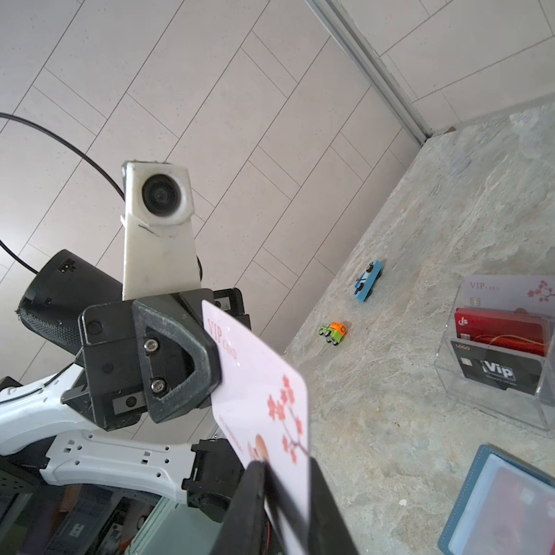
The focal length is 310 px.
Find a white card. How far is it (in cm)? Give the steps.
Position in the image: (491, 292)
Endpoints: (509, 310), (510, 275)
Apparent span = √((510 - 509)² + (310 - 275)²) = 35 px
Actual span ≈ 3.4 cm
Depth = focal length · actual span / apparent span = 310 · 3.4 / 35 = 30.1 cm
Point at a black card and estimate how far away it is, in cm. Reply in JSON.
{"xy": [491, 366], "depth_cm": 31.8}
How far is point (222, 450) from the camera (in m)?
0.461
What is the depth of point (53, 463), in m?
0.402
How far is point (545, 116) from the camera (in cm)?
48.3
